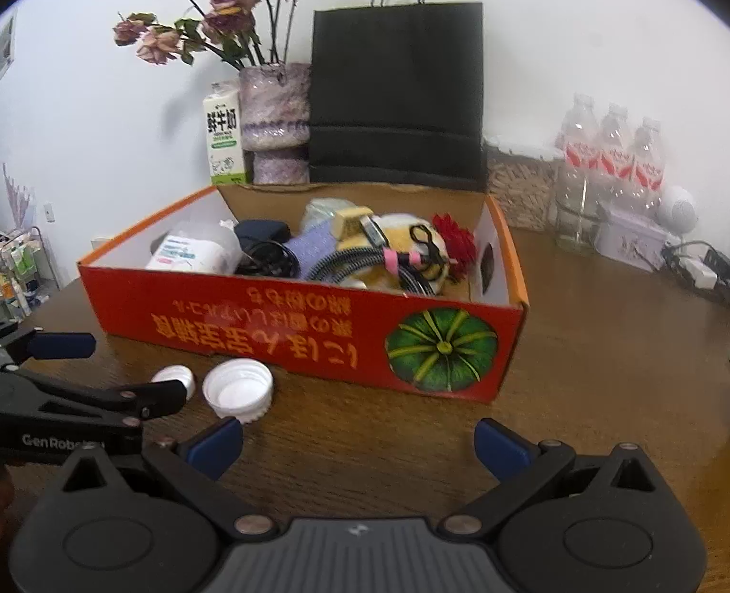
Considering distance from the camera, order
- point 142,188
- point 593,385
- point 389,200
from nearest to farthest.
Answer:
point 593,385 → point 389,200 → point 142,188

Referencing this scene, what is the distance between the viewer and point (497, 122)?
1.664 ft

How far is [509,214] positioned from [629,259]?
19.2 cm

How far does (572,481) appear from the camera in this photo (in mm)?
72

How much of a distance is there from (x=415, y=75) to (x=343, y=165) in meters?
0.176

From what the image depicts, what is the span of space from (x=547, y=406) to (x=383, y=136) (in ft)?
1.377

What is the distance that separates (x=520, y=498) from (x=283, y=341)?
16.8 centimetres

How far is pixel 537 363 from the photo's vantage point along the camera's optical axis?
23.1cm

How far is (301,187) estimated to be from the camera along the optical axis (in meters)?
0.391

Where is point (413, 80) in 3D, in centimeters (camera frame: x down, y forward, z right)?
(-29.9, 42.3, 6.7)

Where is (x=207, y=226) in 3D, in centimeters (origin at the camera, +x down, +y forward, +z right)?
(-6.1, 27.1, -13.0)

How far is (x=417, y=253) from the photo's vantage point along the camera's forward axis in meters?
0.249

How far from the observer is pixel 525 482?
0.066 meters

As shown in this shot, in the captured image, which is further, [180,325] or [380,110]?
[380,110]

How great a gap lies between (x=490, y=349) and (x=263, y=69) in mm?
524

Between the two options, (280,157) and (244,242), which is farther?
(280,157)

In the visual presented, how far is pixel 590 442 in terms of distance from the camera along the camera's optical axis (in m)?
0.170

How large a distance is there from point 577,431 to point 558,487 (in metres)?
0.139

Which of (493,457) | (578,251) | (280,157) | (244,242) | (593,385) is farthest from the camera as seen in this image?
(280,157)

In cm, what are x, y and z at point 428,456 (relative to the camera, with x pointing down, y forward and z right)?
(8.2, 17.0, 3.3)

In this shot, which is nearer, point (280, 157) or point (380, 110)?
point (380, 110)

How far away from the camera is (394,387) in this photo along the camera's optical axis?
20.7 cm

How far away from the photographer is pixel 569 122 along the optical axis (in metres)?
0.434
